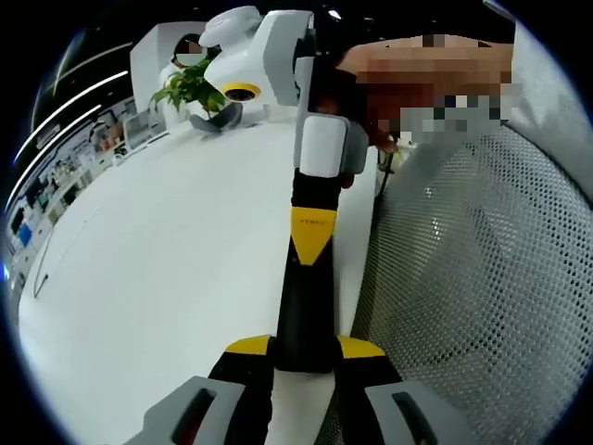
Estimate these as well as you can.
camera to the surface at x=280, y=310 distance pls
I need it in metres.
0.129 metres
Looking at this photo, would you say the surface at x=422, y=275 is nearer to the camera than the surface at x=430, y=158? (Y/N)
Y
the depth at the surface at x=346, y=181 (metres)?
0.128 metres
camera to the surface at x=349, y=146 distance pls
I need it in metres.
0.092 metres
